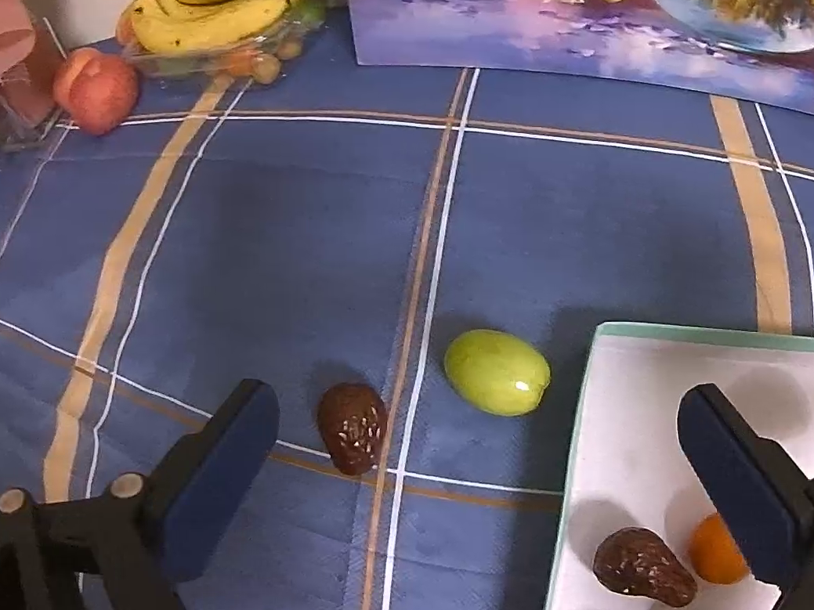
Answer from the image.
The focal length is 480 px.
Operator: Looking at the green fruit at (494,370), how wide is it?
Robot: Roughly 4.9 cm.
Operator: Please report the distance between the lens and the brown fruit at (633,561).
Robot: Roughly 16.2 cm.
